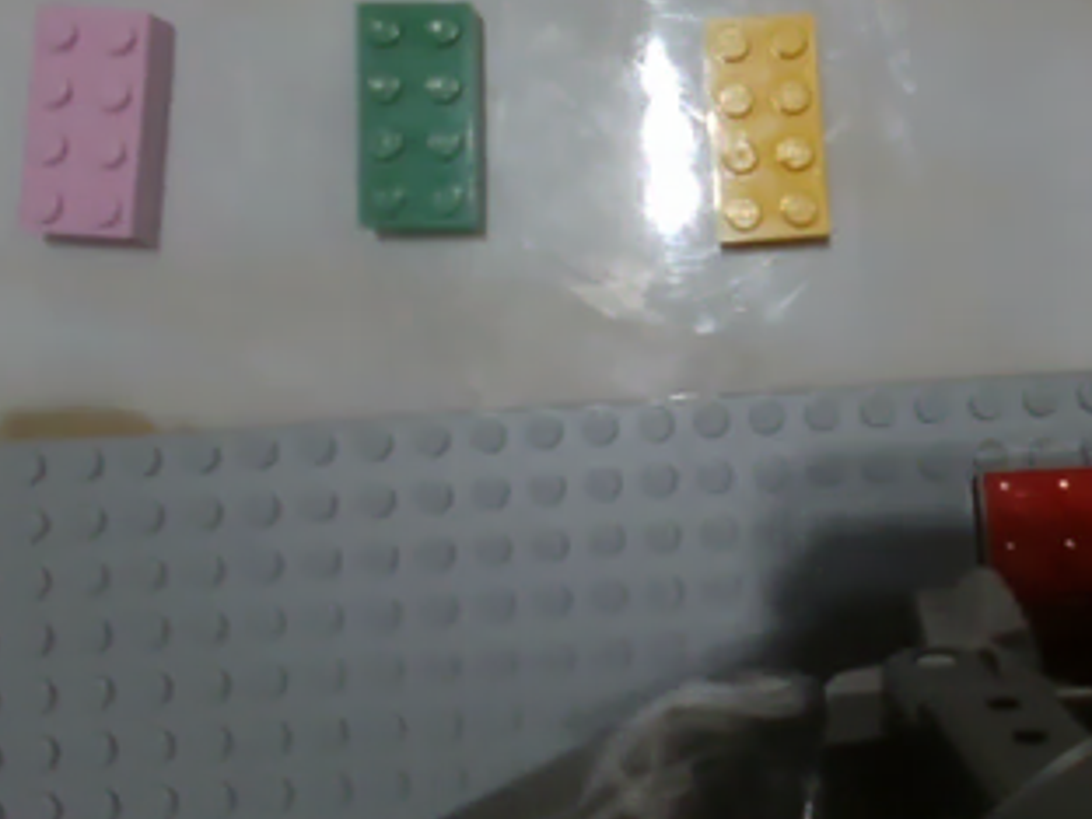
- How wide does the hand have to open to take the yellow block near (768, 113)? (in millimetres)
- 15 millimetres.
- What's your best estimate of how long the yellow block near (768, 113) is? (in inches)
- 1.2 inches.
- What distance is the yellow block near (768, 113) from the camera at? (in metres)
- 0.226 metres.
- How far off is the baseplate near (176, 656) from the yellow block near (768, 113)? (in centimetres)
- 11.2 centimetres.
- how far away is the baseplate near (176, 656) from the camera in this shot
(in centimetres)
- 22.1 centimetres.
